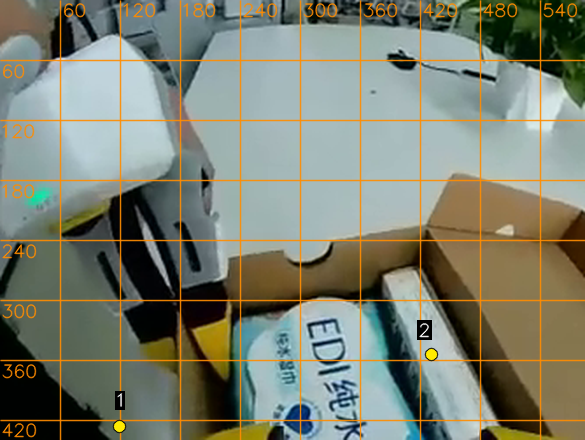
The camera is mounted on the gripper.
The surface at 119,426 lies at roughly two hundred eighteen millimetres from the camera.
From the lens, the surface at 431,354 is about one hundred seventy-eight millimetres away.
